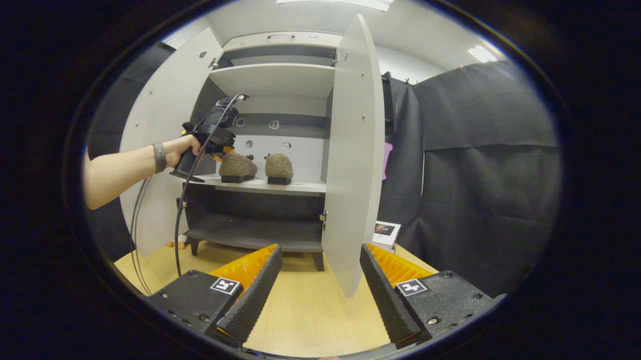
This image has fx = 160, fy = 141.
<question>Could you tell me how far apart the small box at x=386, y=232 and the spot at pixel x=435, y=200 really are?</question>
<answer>~547 mm</answer>
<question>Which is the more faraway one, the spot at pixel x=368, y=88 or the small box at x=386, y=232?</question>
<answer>the small box at x=386, y=232</answer>
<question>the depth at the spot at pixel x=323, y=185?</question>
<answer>~440 mm</answer>
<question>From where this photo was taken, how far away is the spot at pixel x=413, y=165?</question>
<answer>~967 mm</answer>
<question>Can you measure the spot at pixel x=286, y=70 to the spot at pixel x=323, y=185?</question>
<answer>~475 mm</answer>
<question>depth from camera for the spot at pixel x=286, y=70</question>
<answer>~418 mm</answer>
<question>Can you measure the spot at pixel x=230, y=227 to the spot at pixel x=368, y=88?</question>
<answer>~572 mm</answer>
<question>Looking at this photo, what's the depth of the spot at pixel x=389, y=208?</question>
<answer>~1010 mm</answer>
